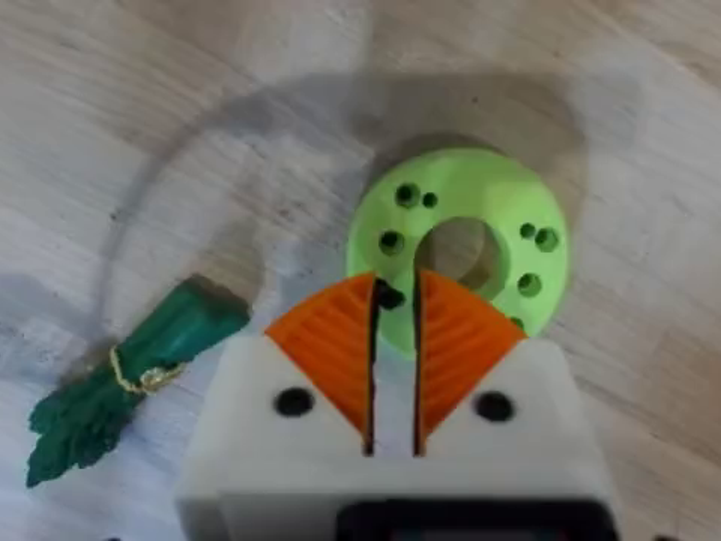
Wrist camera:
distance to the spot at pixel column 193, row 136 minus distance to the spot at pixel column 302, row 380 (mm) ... 71
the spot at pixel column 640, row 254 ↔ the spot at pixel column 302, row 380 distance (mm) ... 173
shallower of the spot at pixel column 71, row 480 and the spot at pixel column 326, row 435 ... spot at pixel column 326, row 435
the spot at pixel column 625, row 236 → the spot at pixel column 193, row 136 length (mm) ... 189
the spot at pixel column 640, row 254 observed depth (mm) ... 242
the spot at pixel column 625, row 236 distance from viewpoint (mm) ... 240
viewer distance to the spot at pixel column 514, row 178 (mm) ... 210
